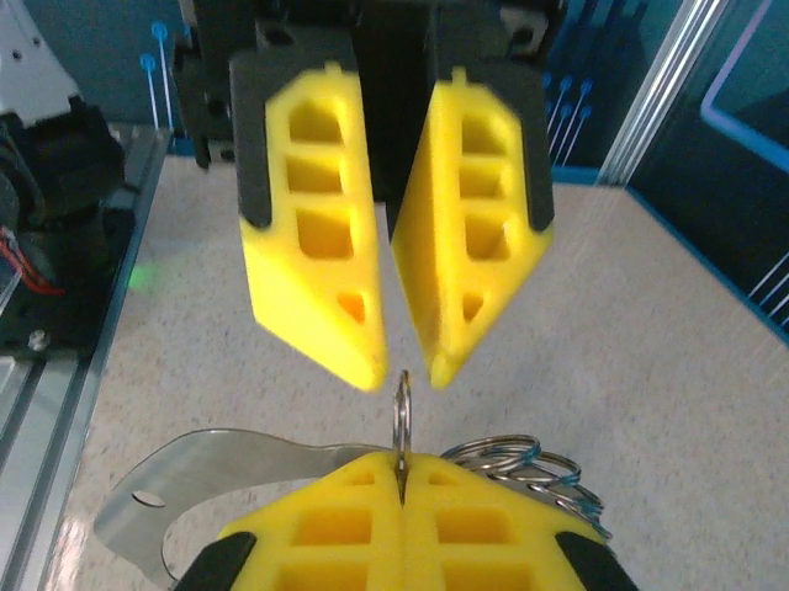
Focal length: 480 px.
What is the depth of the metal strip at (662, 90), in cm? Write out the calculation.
Actual size ≈ 5.2 cm
Edge pixels: (645, 81), (674, 97)
Apparent size = √((674 − 645)² + (97 − 81)²) = 33 px
Depth = focal length × actual size / apparent size = 480 × 5.2 / 33 = 75.6 cm
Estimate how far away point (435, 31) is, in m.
0.108
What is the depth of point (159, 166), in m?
0.592
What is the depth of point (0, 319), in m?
0.370
